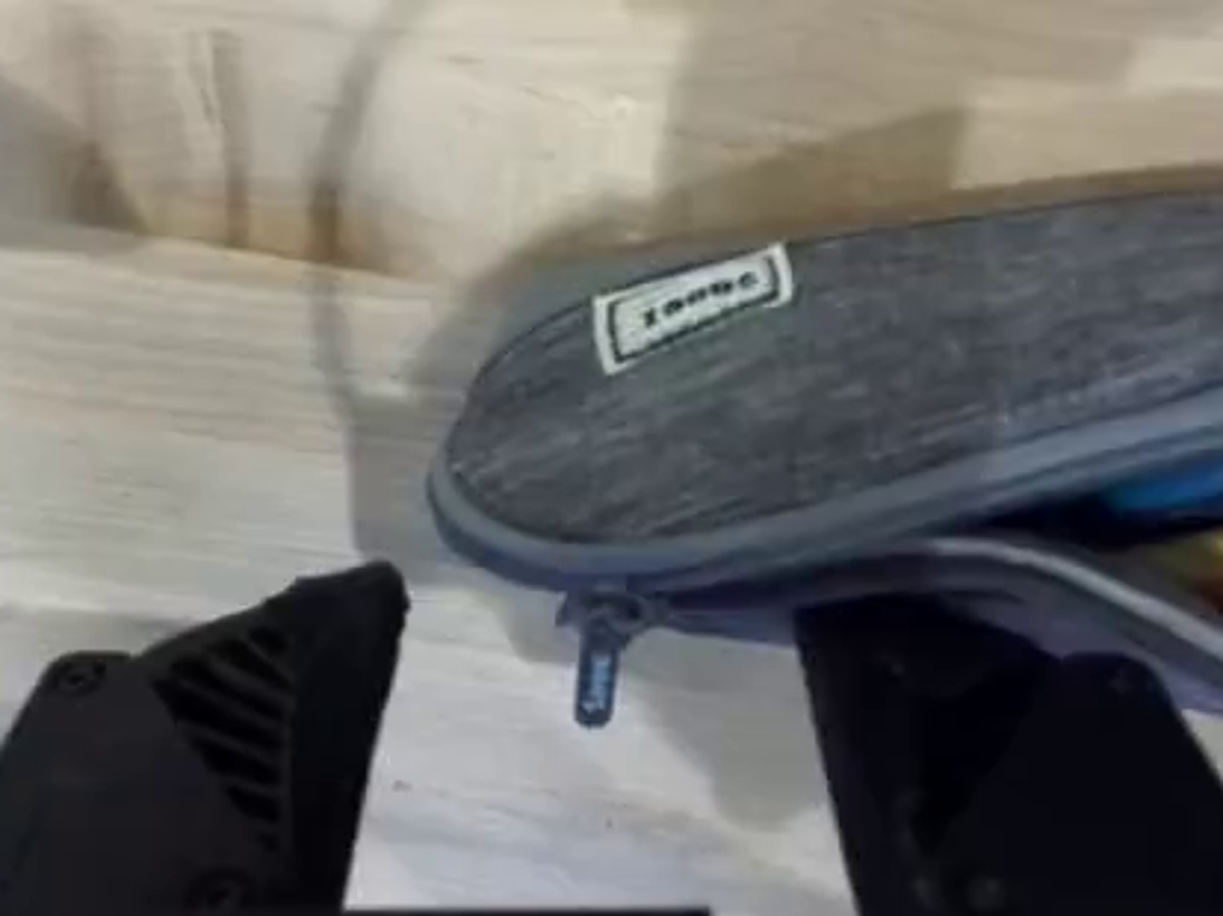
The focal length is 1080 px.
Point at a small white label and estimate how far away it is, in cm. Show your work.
Pixel: (648, 314)
Endpoints: (596, 338), (789, 274)
Apparent size = √((789 − 596)² + (338 − 274)²) = 203 px
Real size ≈ 3.7 cm
Distance = focal length × real size / apparent size = 1080 × 3.7 / 203 = 19.7 cm
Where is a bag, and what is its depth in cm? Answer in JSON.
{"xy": [760, 426], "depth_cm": 16.8}
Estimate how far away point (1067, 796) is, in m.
0.12
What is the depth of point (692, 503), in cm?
16.5
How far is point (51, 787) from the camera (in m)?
0.12
